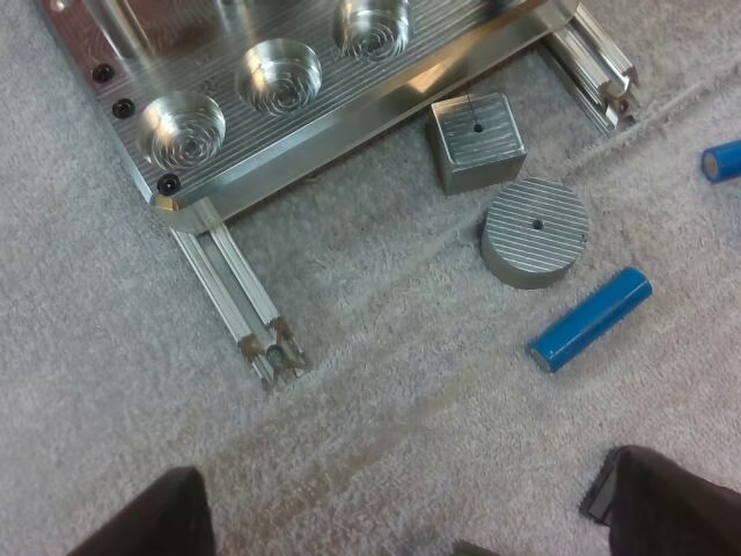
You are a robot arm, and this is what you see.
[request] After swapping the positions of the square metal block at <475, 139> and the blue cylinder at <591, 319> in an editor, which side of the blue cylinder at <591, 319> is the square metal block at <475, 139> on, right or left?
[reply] Right.
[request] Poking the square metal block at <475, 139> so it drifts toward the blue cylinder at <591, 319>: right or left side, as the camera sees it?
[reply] Left.
